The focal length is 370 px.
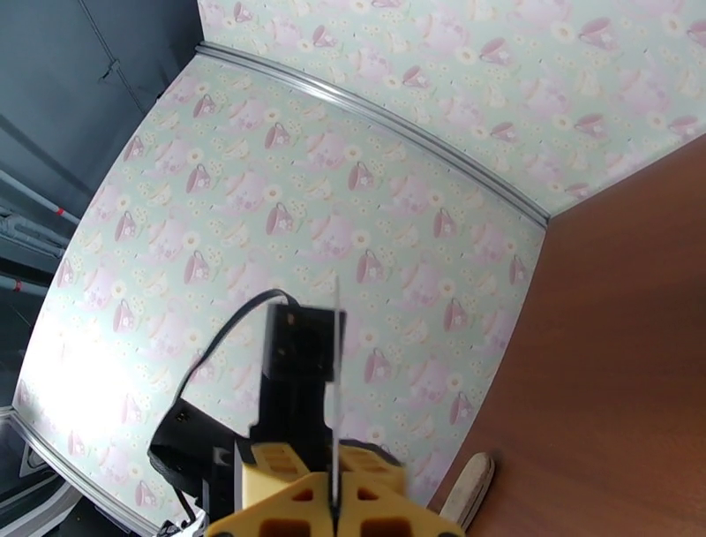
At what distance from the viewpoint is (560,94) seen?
440mm

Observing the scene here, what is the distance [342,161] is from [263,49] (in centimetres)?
34.3

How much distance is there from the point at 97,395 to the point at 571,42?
39.73 inches

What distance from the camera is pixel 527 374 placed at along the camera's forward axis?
0.548 metres

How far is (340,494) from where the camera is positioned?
7.5 centimetres

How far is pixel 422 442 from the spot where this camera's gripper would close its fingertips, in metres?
0.649

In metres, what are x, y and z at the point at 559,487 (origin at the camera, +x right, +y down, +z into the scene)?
(0.256, 0.230, 0.336)

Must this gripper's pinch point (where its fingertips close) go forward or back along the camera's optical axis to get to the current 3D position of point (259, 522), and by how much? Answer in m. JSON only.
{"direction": "back", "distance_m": 0.025}

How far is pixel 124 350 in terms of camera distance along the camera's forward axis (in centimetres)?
61.4

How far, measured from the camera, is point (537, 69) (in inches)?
16.79

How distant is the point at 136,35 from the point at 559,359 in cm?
264.6

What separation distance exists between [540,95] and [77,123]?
240.2 cm

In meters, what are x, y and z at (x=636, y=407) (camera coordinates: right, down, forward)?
(0.317, 0.122, 0.287)

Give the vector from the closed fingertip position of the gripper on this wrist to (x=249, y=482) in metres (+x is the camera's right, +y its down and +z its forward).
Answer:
(-0.036, 0.018, 0.026)

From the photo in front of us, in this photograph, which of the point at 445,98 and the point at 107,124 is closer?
the point at 445,98

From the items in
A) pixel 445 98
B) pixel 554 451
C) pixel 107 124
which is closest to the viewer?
pixel 554 451

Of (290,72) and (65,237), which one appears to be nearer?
(290,72)

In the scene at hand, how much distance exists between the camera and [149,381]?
0.613m

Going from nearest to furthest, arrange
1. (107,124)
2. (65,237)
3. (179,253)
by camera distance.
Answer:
(179,253) → (107,124) → (65,237)

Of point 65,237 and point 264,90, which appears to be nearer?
point 264,90

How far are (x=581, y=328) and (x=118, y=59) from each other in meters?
2.602

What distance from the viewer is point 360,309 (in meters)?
0.697

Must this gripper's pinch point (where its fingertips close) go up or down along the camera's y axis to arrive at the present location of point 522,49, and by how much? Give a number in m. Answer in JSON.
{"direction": "up", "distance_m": 0.416}

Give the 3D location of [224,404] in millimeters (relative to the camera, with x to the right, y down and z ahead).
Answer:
(-217, 198, 627)

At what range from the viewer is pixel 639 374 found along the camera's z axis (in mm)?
305

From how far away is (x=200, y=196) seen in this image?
679 mm

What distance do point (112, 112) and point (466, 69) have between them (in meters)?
2.384
